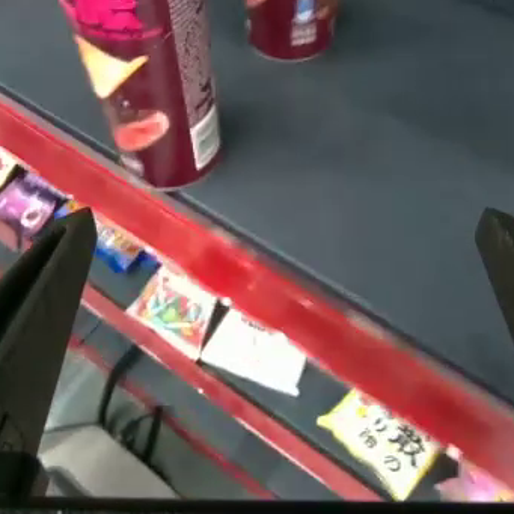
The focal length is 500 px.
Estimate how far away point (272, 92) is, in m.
0.342
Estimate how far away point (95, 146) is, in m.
0.334
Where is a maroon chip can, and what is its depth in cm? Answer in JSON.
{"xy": [134, 9], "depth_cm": 19.2}
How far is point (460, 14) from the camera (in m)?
0.385
